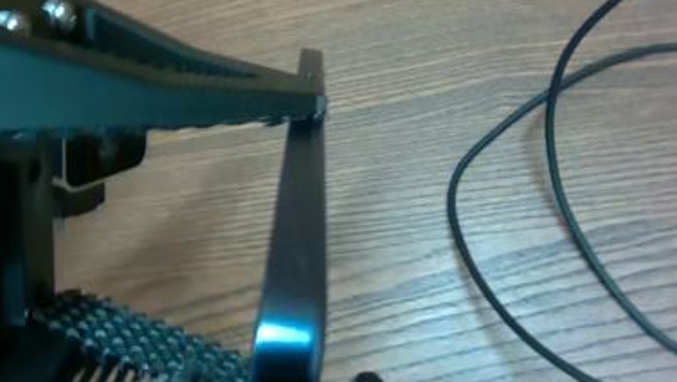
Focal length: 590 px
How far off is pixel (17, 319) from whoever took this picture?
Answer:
16.1 cm
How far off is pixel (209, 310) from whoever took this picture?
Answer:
33.7 cm
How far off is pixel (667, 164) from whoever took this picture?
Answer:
33.6 cm
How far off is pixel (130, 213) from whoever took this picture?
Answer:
36.7 cm
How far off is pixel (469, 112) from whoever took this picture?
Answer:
36.3 cm
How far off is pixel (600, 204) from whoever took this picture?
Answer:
33.2 cm
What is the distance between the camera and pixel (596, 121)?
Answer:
35.1 cm
